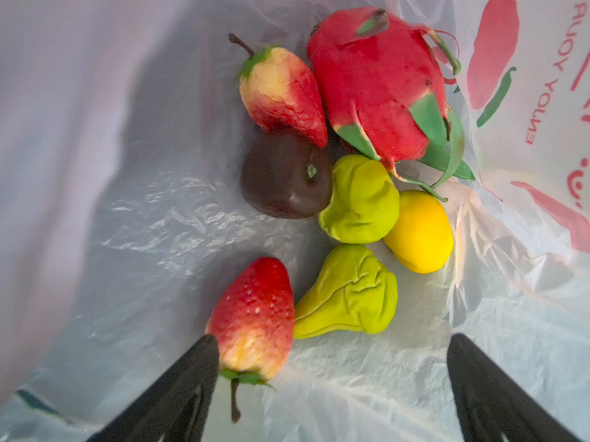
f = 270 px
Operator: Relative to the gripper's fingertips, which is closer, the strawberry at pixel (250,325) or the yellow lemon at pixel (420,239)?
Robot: strawberry
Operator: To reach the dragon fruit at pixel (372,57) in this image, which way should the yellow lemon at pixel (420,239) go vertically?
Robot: up
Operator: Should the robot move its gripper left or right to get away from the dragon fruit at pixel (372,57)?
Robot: left
